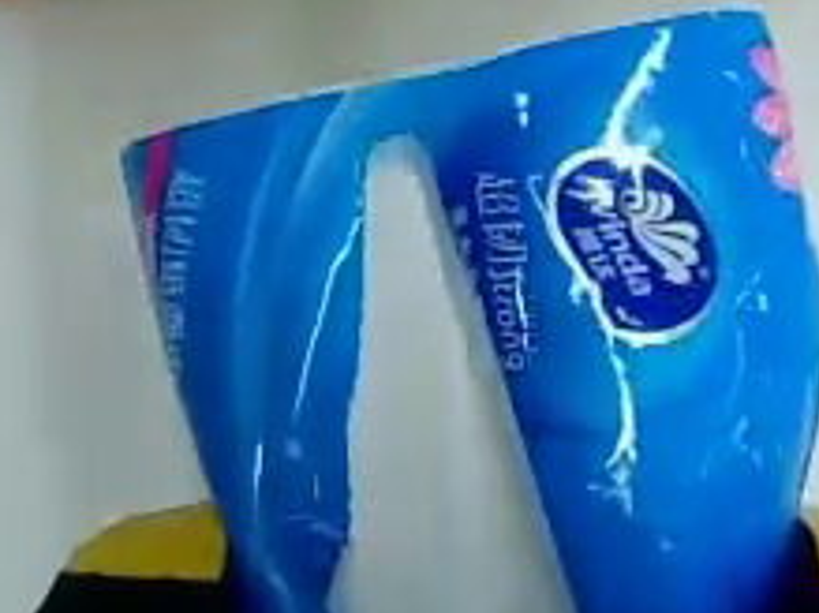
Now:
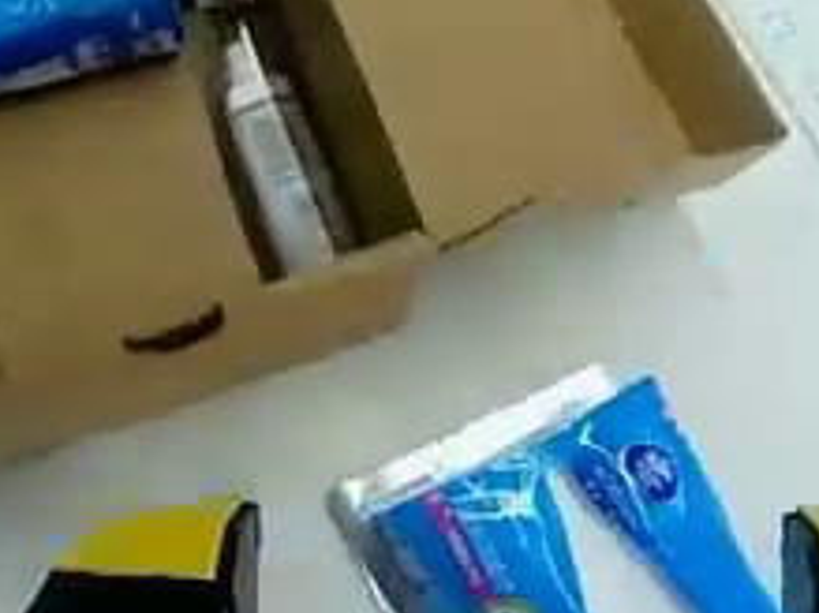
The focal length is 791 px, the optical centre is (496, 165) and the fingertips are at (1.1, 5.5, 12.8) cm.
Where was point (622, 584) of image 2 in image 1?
[438, 469]
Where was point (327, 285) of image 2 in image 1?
out of view
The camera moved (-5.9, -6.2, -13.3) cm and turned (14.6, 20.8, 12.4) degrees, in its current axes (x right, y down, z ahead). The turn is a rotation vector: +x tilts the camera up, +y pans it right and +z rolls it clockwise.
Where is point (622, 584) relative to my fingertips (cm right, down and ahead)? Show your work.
In image 1: (438, 469)
Lens distortion: significant, but it mostly cancels in the depth
Corrected for the turn = (438, 469) rotated by (-14.6, -20.8, -12.4) degrees = (207, 818)
Disparity in x = 207 - 622 = -415 px
Pixels from centre = 207 - 496 = -289 px
Depth = (focal length * move right - pixels from centre * move ahead) / disparity = (791 * (-5.9) - (-289) * (-13.3)) / (-415) = (-4666.9 - 3843.7) / (-415) = -8510.6 / (-415) = 20.5 cm
Right of the camera ~ 3.7 cm
Down from the camera ~ 12.2 cm
Offset = (right, down, depth) - fingertips = (3.7, 12.2, 20.5) - (1.1, 5.5, 12.8) = (2.6, 6.7, 7.7) cm
Would closing now pinch that exact spot? no
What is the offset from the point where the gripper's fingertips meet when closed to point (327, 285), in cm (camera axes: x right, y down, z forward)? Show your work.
In image 1: out of view, so can't triangulate
Estimated depth ~ 20.4 cm
Right of the camera ~ -4.5 cm
Down from the camera ~ 3.2 cm
Offset = (right, down, depth) - fingertips = (-4.5, 3.2, 20.4) - (1.1, 5.5, 12.8) = (-5.6, -2.3, 7.6) cm
Would closing now pinch that exact spot? no
